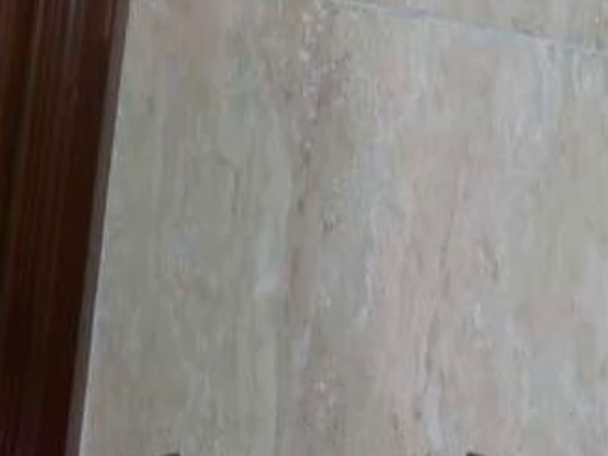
Is the gap between the camera and pixel 571,163 smaller than 200 millimeters?
no
Between pixel 279,170 and pixel 276,19, how far is it? I need it in millimetres.
58
Checking: how far is pixel 324,150 from my camera right now? I need it in millimetres.
300
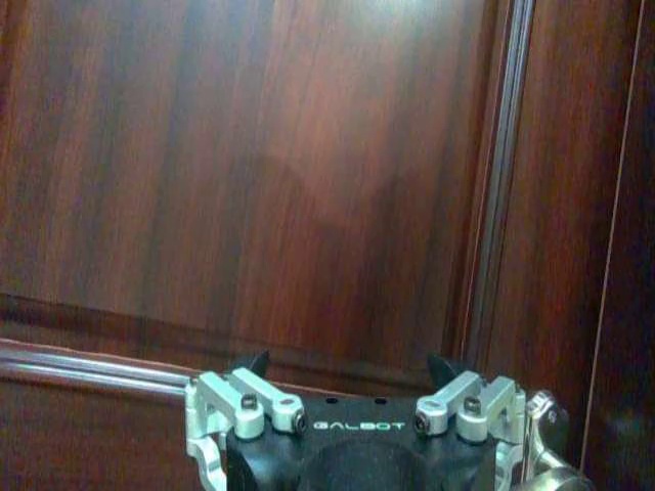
Is the gap between the camera and pixel 466,118 smaller than 220 millimeters?
no
Between pixel 598,392 and pixel 86,411, how far is it? I need it in millimetres.
454
Checking: how far is pixel 565,238 from my camera right now? I need it in millimetres.
328
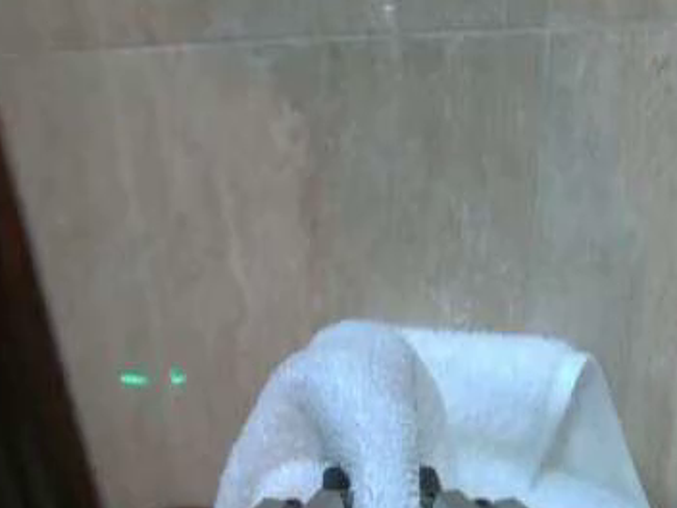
Is the gap between the camera and pixel 631,33 smaller than 130 millimeters?
no
Between pixel 631,33 and pixel 589,6, how far is it? I need it in millimetres.
18
Checking: how far is pixel 589,6 from my camera right now? I need it in millimetres.
238
